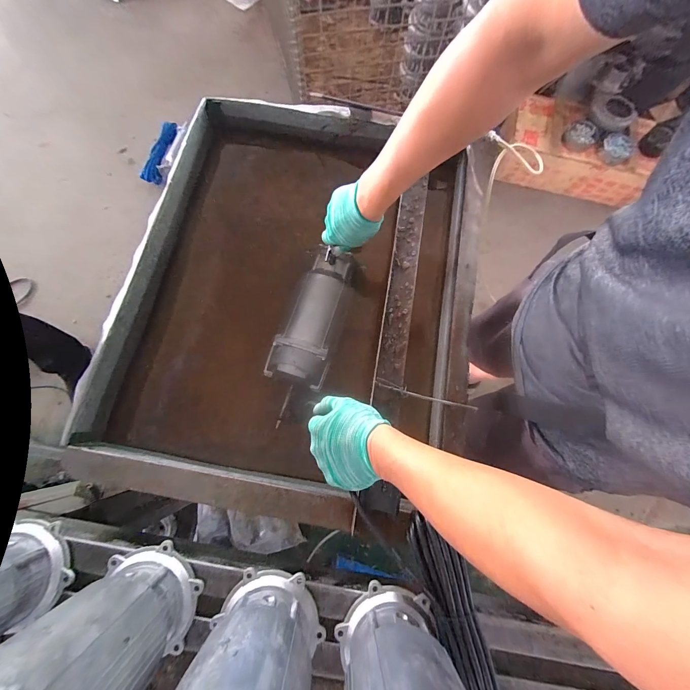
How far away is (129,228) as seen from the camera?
1.521 m

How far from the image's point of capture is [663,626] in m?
0.133

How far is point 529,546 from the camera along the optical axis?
0.181 m

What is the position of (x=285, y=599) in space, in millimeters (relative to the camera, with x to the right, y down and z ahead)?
(-75, 320, 381)

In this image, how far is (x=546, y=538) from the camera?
177mm

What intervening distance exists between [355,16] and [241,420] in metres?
1.991

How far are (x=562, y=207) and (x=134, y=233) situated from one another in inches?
85.83

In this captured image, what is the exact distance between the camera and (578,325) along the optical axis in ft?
1.115

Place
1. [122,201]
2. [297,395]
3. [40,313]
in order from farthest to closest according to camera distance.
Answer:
[122,201] → [40,313] → [297,395]

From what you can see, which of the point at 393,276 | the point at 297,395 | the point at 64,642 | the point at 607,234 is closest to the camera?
the point at 64,642

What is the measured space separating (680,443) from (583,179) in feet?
5.979

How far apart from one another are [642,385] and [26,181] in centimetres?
240.2

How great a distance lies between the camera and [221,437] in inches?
22.07

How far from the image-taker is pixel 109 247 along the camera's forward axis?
1.437 meters

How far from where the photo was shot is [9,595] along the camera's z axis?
1.100 ft

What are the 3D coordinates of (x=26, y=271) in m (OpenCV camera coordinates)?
(-1.509, -0.348, 1.439)

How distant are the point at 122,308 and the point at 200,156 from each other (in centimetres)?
36.5

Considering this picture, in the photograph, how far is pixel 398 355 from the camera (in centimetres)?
49.2

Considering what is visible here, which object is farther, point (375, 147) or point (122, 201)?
point (122, 201)

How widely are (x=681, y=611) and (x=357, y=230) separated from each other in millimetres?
496

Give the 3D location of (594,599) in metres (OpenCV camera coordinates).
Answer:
(0.124, 0.127, 0.151)

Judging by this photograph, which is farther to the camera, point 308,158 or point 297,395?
point 308,158

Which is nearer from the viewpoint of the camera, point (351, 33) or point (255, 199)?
point (255, 199)
